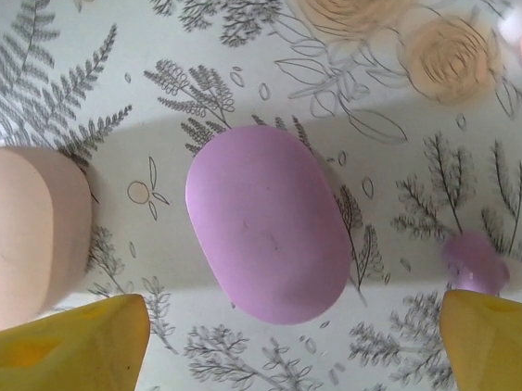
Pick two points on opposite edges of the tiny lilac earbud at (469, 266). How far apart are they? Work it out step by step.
Actual size ≈ 1.6 cm
Edges: (450, 273), (500, 257)
Apparent size = √((500 − 450)² + (273 − 257)²) = 52 px
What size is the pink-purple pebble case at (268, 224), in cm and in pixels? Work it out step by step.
Actual size ≈ 5.9 cm
Edges: (228, 130), (309, 319)
Apparent size = √((309 − 228)² + (319 − 130)²) = 206 px
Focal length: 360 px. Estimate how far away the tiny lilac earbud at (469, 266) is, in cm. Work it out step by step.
Distance from the camera = focal length × actual size / apparent size = 360 × 1.6 / 52 = 11.1 cm
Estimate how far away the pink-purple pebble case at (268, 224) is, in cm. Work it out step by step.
Distance from the camera = focal length × actual size / apparent size = 360 × 5.9 / 206 = 10.3 cm
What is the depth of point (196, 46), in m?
0.124
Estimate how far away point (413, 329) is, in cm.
12.5
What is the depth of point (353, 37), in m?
0.119
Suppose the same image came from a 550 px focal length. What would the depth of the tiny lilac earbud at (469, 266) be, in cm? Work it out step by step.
Distance from the camera = focal length × actual size / apparent size = 550 × 1.6 / 52 = 16.9 cm
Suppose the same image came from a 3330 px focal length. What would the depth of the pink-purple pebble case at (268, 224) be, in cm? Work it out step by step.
Distance from the camera = focal length × actual size / apparent size = 3330 × 5.9 / 206 = 95.4 cm
